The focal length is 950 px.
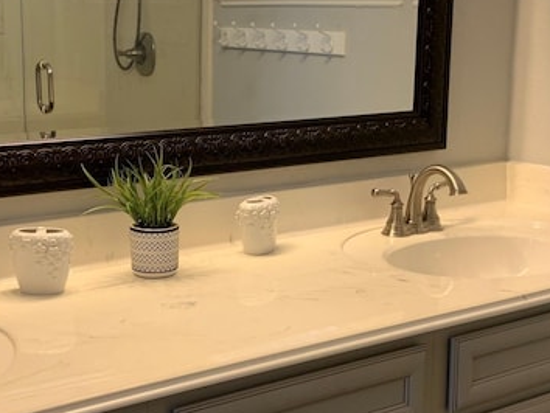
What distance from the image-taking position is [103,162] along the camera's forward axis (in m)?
1.63

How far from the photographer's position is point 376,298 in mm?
1519

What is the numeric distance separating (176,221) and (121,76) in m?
0.29

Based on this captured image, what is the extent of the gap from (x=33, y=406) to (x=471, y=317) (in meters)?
0.71

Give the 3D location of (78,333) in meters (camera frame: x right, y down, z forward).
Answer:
(-0.27, 0.18, 1.31)

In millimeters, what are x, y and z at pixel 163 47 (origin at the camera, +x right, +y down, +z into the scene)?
(-200, -287, 1696)

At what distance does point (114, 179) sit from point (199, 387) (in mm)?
526

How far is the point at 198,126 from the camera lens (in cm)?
175

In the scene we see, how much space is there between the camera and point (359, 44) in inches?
77.6

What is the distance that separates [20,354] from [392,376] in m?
0.54

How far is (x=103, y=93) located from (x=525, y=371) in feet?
2.79

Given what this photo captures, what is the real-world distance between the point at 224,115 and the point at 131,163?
0.73 ft

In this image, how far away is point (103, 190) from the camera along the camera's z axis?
5.28ft

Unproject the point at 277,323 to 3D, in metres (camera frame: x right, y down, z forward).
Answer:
(0.00, 0.17, 1.38)

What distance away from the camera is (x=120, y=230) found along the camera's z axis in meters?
1.67

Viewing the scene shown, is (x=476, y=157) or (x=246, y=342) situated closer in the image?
(x=246, y=342)

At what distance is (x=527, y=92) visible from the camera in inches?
87.7

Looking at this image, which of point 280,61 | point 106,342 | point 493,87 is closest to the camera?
point 106,342

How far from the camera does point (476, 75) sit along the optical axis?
2190 mm

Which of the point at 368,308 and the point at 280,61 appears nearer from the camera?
the point at 368,308

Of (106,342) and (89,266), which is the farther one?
(89,266)

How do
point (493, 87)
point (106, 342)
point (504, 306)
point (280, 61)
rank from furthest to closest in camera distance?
point (493, 87) > point (280, 61) > point (504, 306) > point (106, 342)

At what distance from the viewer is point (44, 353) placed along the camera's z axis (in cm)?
124
